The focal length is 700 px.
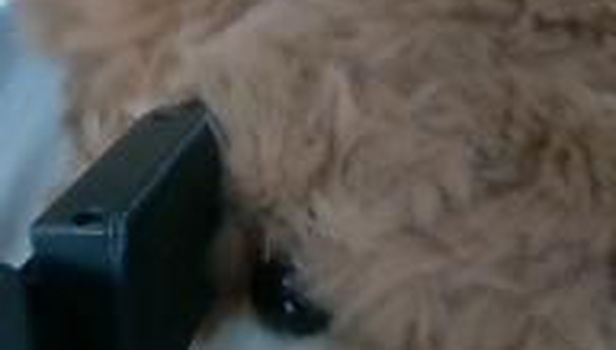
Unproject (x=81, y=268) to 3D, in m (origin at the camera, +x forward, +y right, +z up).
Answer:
(0.073, -0.022, -0.009)

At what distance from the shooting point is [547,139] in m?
0.082

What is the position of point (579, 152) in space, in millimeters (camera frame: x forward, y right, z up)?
(81, 33, 3)

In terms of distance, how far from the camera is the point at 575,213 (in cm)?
7.9

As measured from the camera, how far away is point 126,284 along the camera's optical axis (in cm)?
7.3

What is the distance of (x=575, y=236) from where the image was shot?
0.079m

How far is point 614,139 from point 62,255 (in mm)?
63

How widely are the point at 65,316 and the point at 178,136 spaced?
0.024 m

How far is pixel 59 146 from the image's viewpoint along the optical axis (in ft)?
0.822

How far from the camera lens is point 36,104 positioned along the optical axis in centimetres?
25.7

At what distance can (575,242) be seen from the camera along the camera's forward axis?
7.9cm

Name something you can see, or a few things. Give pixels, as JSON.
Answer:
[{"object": "bear", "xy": [473, 94]}]

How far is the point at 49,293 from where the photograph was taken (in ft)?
0.244
